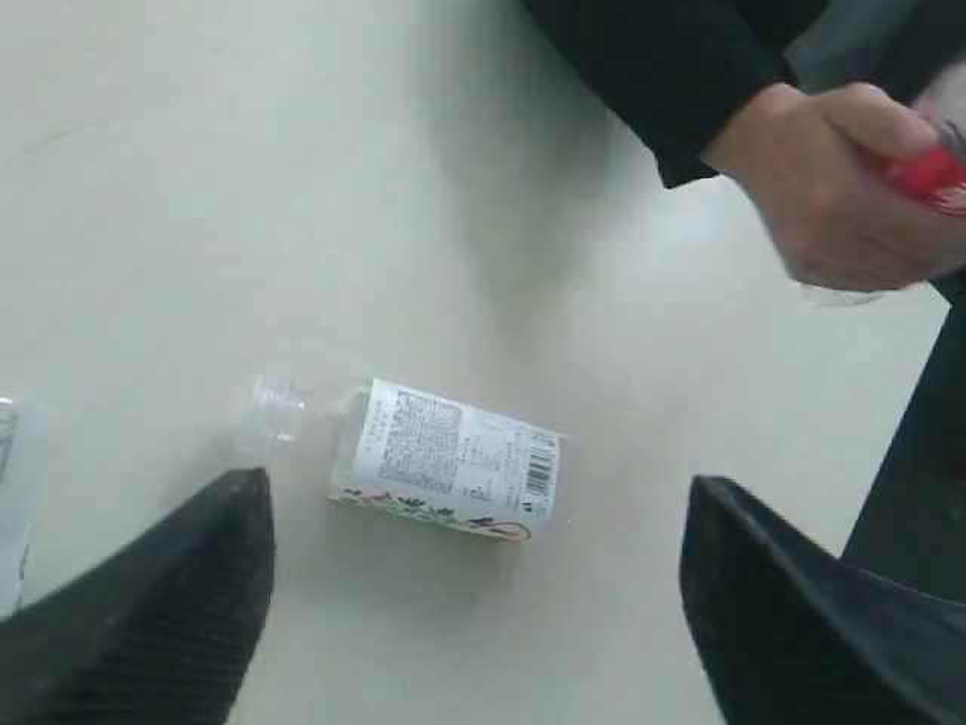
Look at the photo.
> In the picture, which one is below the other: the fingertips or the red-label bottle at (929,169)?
The fingertips.
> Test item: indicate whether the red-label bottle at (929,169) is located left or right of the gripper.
Right.
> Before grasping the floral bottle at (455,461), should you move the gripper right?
No.
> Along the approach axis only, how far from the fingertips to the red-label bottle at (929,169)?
191 millimetres.
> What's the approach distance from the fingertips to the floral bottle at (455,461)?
230 millimetres.
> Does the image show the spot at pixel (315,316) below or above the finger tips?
Above.
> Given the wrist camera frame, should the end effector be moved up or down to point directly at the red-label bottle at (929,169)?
Up.
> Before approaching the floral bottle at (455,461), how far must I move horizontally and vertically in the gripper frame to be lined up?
Left by 14 millimetres and down by 124 millimetres.
